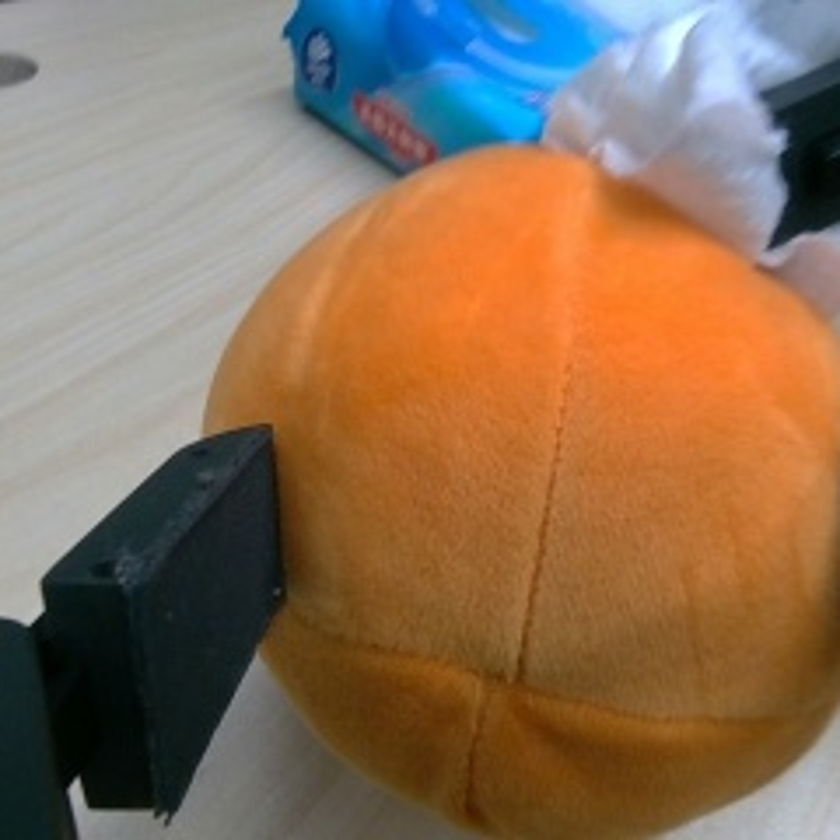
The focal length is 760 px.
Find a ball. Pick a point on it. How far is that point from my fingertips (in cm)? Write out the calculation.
Where the fingertips would meet: pixel (558, 470), depth ≈ 11.4 cm
Ball: pixel (540, 474), depth ≈ 8.2 cm
Forward = object depth − fingertip depth = 8.2 − 11.4 = -3.2 cm
Right of the fingertips ≈ -0.4 cm
Down from the fingertips ≈ -0.2 cm
Distance = √(forward² + right² + down²) = √((-3.2)² + (-0.4)² + (-0.2)²) = 3.2 cm
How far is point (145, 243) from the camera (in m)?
0.288
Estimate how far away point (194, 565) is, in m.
0.071
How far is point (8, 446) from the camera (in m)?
0.211
